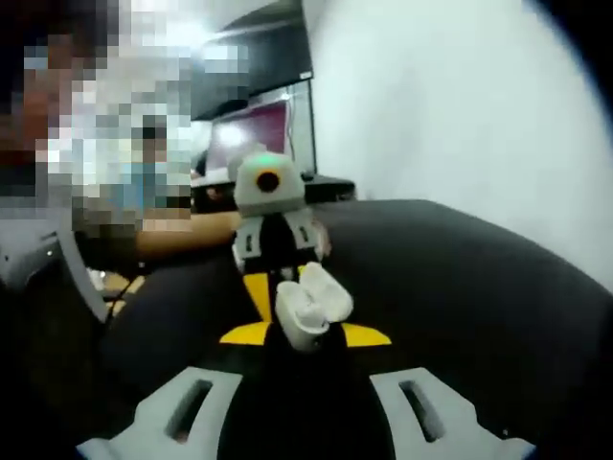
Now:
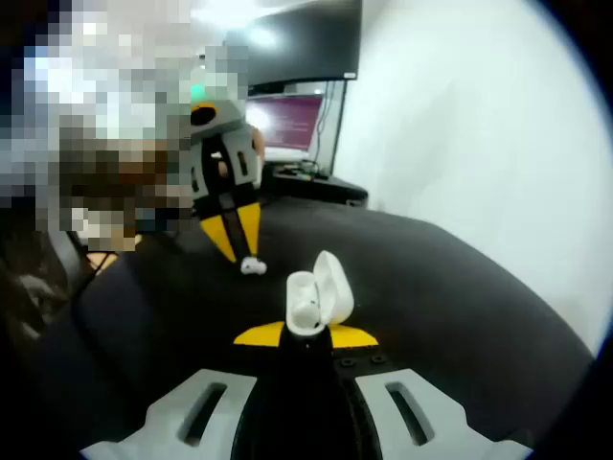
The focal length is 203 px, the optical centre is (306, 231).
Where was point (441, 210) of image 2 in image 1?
[427, 184]
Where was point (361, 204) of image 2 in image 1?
[350, 196]
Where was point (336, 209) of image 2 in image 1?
[328, 207]
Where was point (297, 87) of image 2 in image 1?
[260, 98]
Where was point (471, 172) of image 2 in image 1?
[448, 139]
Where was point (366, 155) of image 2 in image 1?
[344, 148]
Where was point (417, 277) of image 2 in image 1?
[412, 258]
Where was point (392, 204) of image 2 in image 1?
[379, 190]
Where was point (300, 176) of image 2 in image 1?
hidden
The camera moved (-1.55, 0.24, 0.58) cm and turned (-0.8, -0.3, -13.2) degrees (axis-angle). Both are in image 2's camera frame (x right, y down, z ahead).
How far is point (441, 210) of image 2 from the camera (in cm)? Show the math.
Same point in image 1: (427, 184)
Lens distortion: too large to triangulate
Depth ≈ 58.6 cm
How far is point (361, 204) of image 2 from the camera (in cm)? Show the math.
Same point in image 1: (350, 196)
Lens distortion: small
With the camera's turn undone = (350, 196) rotated by (0.8, 0.3, 13.2) degrees = (358, 204)
Parallax in x = 358 - 361 = -3 px, too small to triangulate
Depth ≈ 125.5 cm
